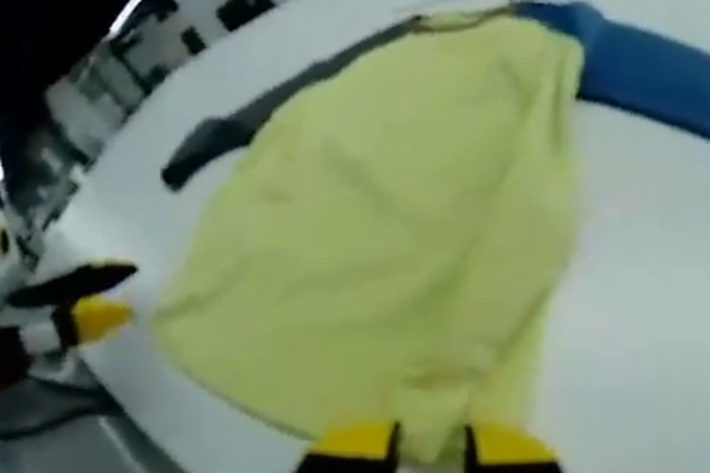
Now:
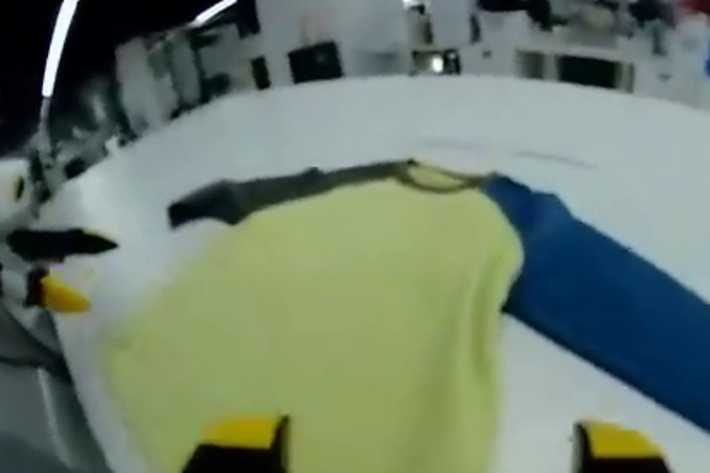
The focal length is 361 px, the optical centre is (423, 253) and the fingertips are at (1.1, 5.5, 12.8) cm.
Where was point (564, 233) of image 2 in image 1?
[610, 30]
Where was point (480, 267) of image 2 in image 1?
[542, 70]
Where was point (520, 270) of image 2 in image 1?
[583, 63]
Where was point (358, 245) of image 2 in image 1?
[403, 96]
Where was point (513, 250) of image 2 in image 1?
[570, 48]
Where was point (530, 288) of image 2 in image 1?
[598, 75]
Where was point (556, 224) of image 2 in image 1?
[598, 24]
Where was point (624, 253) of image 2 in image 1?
[671, 43]
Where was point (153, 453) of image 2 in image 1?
[251, 406]
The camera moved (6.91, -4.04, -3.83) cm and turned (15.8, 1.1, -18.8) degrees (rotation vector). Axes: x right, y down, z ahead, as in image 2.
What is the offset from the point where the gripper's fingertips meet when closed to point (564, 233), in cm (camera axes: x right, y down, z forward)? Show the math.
In image 1: (610, 30)
Lens distortion: too large to triangulate
Depth by eye: about 31.5 cm
Right of the camera: about 13.1 cm
Down from the camera: about -1.9 cm
Offset = (right, down, depth) - fingertips = (13.1, -1.9, 31.5) - (1.1, 5.5, 12.8) = (12.0, -7.4, 18.7) cm
Would the fingertips close on that exact spot? no
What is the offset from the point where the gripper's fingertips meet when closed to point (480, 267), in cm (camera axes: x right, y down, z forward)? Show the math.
In image 1: (542, 70)
Lens distortion: too large to triangulate
Depth by eye: about 28.8 cm
Right of the camera = (x - centre x) * depth / focal length = (480 - 423) * 28.8 / 361 = 4.5 cm
Down from the camera = (y - centre y) * depth / focal length = (267 - 253) * 28.8 / 361 = 1.1 cm
Offset = (right, down, depth) - fingertips = (4.5, 1.1, 28.8) - (1.1, 5.5, 12.8) = (3.4, -4.4, 16.0) cm
Would the fingertips close on that exact spot? no
